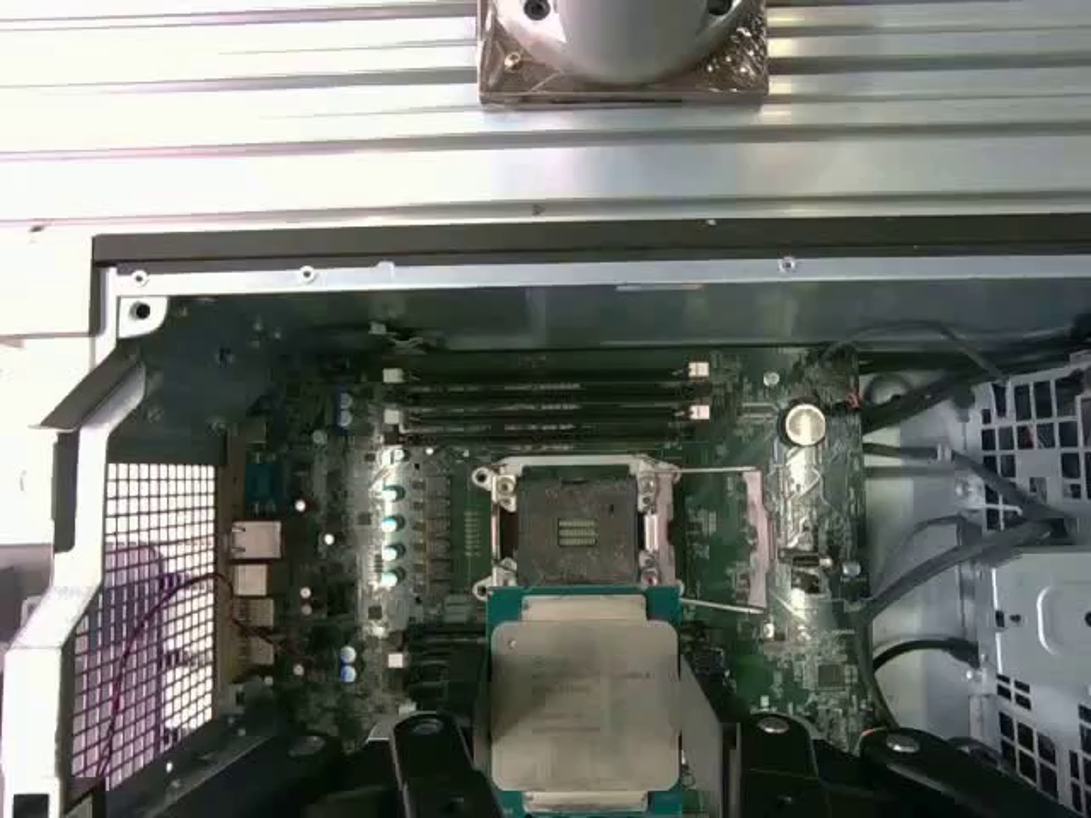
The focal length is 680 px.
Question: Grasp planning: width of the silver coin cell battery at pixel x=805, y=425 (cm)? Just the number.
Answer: 2

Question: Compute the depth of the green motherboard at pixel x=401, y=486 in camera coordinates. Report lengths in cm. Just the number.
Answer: 34

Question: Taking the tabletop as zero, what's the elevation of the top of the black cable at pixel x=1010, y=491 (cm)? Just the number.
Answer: 7

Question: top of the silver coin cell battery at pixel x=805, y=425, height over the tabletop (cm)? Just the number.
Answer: 2

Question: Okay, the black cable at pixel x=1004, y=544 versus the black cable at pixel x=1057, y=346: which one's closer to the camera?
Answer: black cable at pixel x=1004, y=544

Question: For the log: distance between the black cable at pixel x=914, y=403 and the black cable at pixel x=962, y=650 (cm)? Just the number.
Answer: 12

